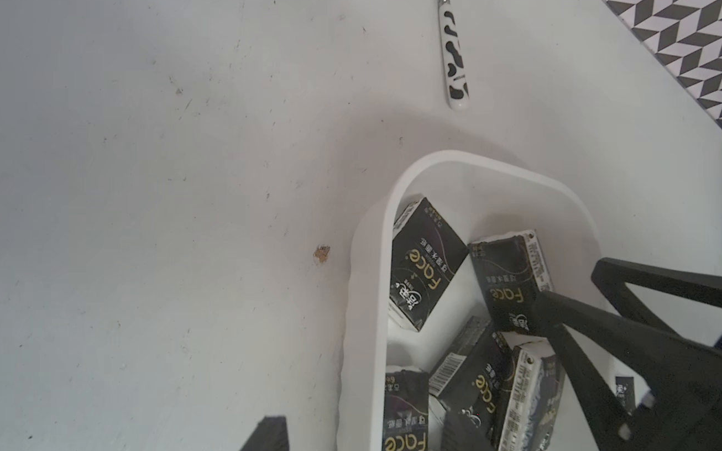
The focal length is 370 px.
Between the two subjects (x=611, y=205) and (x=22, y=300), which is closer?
(x=22, y=300)

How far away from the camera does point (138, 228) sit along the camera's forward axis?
0.603 ft

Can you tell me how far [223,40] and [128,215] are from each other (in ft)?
0.37

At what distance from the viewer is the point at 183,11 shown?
0.21 metres

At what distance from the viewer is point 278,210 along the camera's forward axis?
0.725 ft

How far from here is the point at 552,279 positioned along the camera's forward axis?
0.26 meters

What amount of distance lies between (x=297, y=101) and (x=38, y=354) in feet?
0.60

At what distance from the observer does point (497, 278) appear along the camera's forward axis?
27.0cm

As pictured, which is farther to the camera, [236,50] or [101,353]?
[236,50]

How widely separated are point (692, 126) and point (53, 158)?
0.67 meters

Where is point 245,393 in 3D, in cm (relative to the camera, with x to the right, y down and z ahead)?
(-6.3, 8.5, 20.2)

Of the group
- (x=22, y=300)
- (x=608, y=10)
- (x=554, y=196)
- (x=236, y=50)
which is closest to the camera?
(x=22, y=300)

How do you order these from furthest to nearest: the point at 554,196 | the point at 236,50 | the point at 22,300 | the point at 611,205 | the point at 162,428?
the point at 611,205 → the point at 554,196 → the point at 236,50 → the point at 162,428 → the point at 22,300

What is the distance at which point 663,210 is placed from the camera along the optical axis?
44.6cm

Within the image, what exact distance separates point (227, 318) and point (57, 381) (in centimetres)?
7.8

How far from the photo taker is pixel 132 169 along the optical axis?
185 mm

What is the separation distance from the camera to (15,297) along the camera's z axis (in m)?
0.16

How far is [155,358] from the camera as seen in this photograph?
18.3 cm

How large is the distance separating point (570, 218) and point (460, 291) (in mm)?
87

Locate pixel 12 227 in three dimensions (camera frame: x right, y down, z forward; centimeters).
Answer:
(-16.0, 0.1, 15.9)

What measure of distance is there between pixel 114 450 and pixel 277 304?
98mm

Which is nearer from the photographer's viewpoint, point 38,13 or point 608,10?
point 38,13

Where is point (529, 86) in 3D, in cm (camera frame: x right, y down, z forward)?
(15.7, -12.3, 35.5)
